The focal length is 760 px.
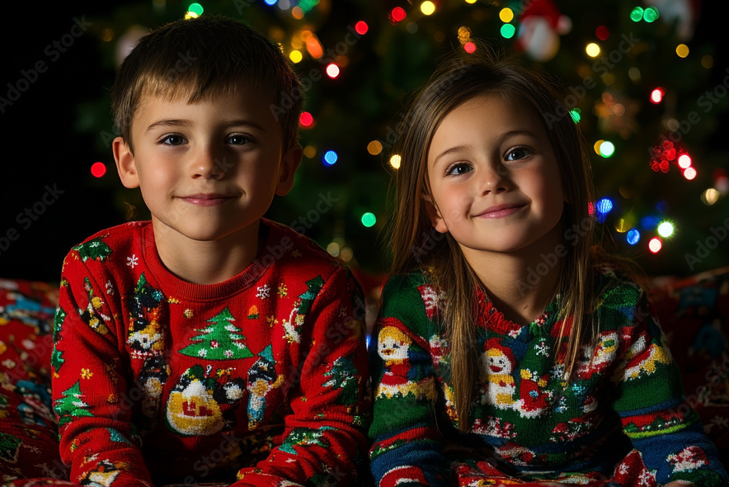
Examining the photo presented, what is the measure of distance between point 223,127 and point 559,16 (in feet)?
4.35

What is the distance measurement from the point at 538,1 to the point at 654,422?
128 centimetres

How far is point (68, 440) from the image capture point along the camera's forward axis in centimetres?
112

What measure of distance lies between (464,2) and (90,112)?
105 cm

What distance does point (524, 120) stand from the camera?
114cm

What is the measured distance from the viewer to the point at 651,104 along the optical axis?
89.0 inches

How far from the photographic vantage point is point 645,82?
2211 mm

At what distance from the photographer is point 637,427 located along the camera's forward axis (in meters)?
1.16

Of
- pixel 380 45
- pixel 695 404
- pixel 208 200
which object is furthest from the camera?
pixel 380 45

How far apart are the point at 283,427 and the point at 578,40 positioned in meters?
1.45

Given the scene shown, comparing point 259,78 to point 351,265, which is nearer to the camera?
point 259,78

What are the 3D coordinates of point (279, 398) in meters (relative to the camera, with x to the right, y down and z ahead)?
(-0.14, 0.25, 1.21)

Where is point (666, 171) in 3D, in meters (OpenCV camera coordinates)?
(0.91, -0.22, 2.27)

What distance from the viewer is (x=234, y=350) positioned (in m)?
1.18

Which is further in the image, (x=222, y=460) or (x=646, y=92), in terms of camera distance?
(x=646, y=92)

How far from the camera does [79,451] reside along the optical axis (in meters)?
1.09

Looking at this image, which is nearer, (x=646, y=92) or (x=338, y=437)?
(x=338, y=437)

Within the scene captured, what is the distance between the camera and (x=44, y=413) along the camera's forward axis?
4.47 feet

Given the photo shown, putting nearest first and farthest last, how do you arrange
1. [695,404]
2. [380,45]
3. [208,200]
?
[208,200], [695,404], [380,45]

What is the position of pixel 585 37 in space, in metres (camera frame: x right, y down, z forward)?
(0.63, -0.58, 2.14)

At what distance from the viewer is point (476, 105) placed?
1.14 metres

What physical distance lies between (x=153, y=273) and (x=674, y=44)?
1.72m

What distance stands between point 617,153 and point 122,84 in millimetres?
1484
